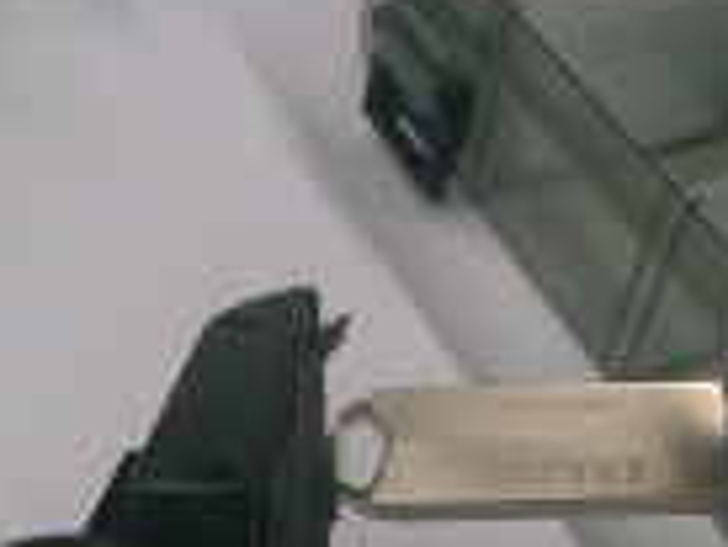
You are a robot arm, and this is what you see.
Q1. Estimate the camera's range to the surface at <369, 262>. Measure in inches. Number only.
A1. 8.0

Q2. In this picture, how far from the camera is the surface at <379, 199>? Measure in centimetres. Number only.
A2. 21.4

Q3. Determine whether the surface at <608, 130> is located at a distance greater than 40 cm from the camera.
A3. Nope.

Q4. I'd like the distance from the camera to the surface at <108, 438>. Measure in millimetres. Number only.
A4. 171

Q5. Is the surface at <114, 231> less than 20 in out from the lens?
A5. Yep.

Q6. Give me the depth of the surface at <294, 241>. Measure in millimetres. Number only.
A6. 204

